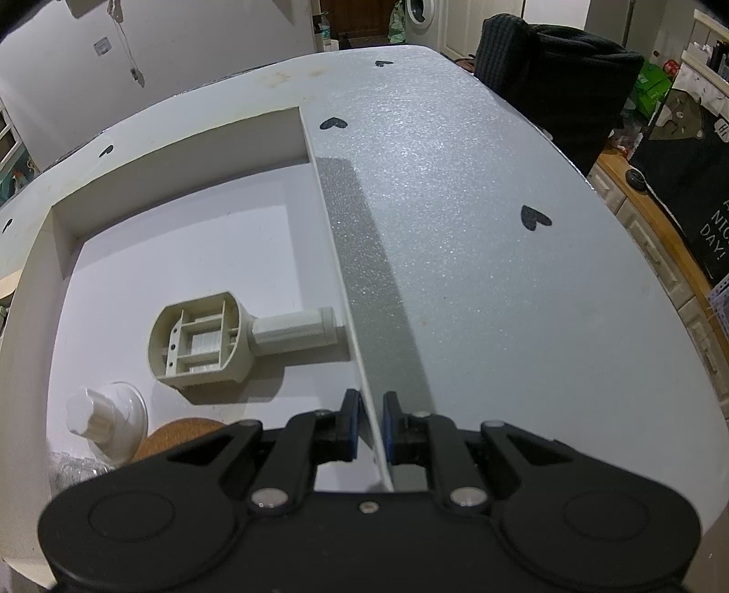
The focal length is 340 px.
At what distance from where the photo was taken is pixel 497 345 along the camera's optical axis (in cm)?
18.3

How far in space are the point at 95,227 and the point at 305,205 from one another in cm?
22.7

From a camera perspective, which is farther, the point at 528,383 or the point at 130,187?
the point at 130,187

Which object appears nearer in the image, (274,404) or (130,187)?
(274,404)

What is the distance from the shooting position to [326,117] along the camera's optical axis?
303mm

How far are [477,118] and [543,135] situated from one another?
0.240ft

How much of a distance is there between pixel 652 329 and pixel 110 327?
0.396 m

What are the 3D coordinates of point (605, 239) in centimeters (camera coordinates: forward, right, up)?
(22.0, 18.7, 6.1)

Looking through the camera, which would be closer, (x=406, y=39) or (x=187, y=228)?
(x=187, y=228)

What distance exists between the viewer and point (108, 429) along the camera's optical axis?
0.139 m

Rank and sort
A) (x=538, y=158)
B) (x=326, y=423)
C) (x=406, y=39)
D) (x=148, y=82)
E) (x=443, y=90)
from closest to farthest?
(x=326, y=423) → (x=538, y=158) → (x=443, y=90) → (x=148, y=82) → (x=406, y=39)

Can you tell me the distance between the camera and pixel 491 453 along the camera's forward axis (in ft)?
0.242

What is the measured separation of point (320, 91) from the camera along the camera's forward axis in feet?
1.112

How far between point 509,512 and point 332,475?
12.0cm

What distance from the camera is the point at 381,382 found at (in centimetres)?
17.6

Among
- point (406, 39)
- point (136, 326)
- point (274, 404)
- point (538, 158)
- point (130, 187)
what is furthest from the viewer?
point (406, 39)

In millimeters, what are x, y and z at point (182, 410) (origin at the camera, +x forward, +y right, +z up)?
(167, -109, -54)

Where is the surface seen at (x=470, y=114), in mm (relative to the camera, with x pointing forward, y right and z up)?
(303, 104, 213)

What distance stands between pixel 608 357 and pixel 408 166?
20.8 centimetres

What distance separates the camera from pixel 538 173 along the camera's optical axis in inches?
10.09

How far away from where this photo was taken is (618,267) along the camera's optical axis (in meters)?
0.208

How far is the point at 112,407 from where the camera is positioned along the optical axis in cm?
14.5

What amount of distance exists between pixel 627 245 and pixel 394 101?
0.905 ft
